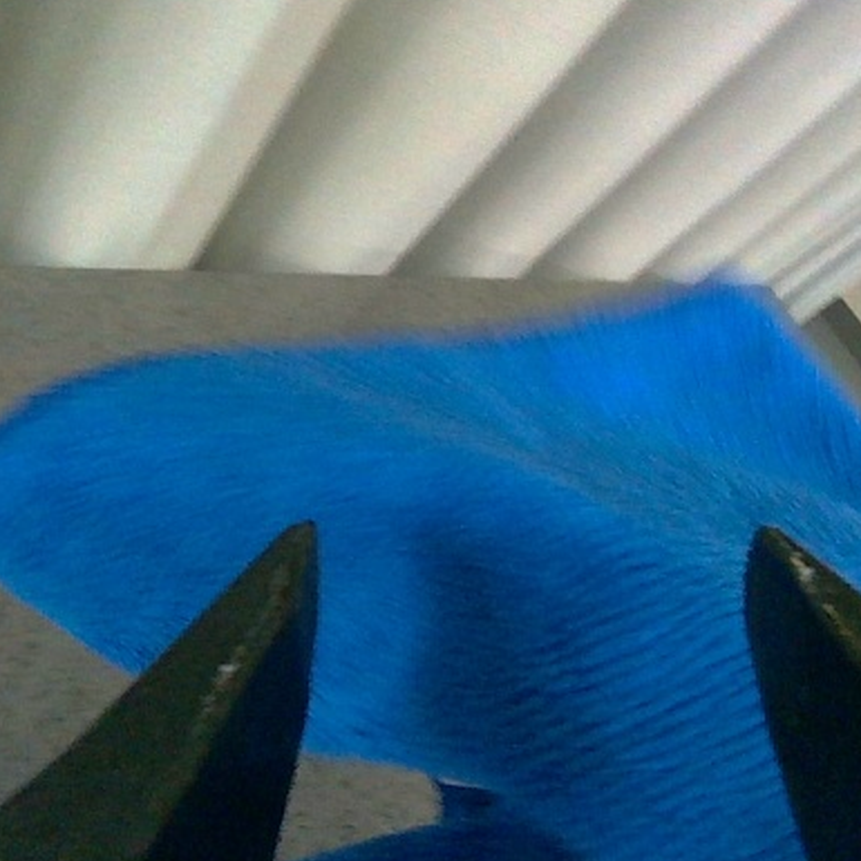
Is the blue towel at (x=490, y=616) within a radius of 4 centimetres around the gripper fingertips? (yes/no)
Yes.
